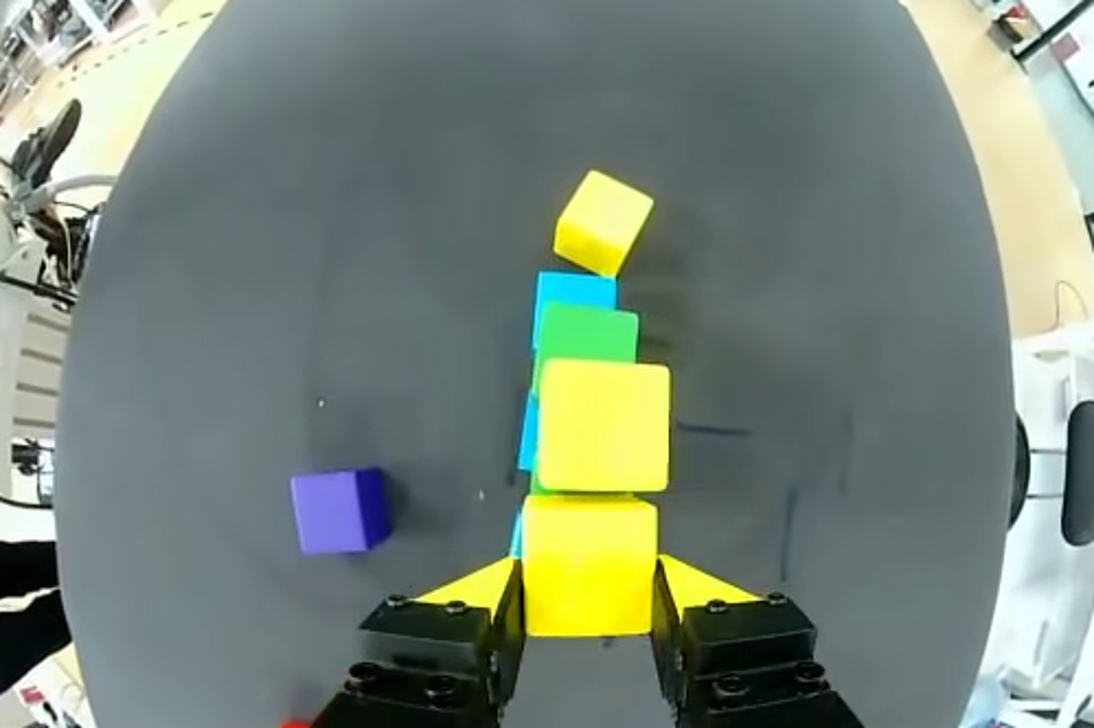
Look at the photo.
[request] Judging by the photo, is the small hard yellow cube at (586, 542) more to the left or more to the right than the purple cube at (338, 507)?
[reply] right
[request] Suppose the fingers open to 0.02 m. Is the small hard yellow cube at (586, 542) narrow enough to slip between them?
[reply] nope
